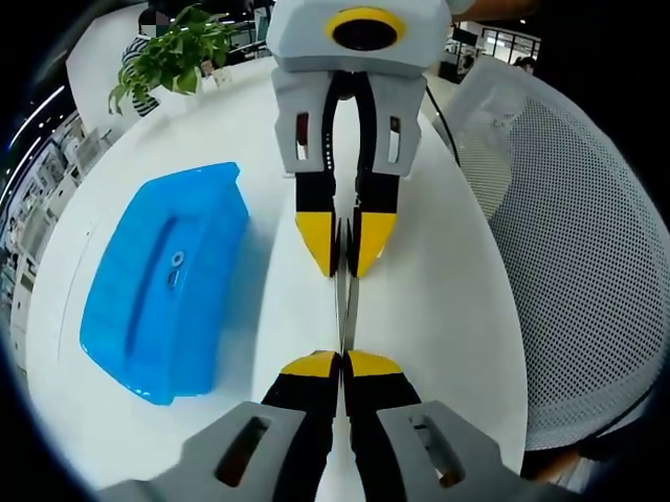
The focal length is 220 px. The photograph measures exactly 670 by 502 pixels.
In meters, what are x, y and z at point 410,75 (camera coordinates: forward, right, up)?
(0.085, 0.037, 0.093)

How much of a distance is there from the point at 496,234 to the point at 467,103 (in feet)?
0.67

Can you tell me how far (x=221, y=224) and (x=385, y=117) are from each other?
122mm

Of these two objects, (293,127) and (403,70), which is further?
(293,127)

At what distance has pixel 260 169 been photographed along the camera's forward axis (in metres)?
0.22

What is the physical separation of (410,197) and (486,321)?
12.6cm

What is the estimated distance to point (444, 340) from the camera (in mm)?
125

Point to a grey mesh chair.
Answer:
(586, 261)

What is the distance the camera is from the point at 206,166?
145 mm

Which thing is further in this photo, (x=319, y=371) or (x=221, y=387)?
(x=221, y=387)

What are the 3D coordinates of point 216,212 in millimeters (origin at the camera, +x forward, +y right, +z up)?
(126, -80, 25)

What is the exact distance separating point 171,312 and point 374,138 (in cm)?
18.8

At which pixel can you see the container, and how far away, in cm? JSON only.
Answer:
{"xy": [157, 282], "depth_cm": 14.6}

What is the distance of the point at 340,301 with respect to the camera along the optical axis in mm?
142

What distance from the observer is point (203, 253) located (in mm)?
114

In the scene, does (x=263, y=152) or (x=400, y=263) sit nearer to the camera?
(x=400, y=263)

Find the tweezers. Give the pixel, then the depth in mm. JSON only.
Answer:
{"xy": [344, 303], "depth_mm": 141}

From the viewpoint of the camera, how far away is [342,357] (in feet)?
0.40

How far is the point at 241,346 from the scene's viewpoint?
125mm

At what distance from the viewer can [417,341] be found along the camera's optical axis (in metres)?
0.13
